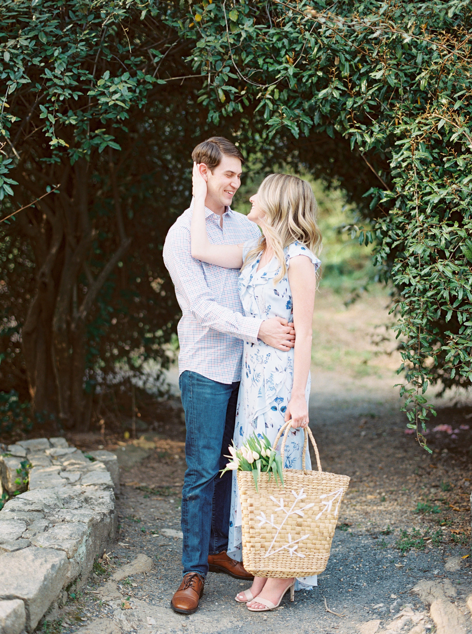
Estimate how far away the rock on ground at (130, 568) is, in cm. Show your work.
Edges: (116, 581), (150, 557)
Physical size ~ 21.3 cm
Size in pixels = sqrt((150 - 116)**2 + (581 - 557)**2) = 42 px
Focal length ~ 570 px
Depth = focal length * physical size / size in pixels = 570 * 21.3 / 42 = 289.1 cm
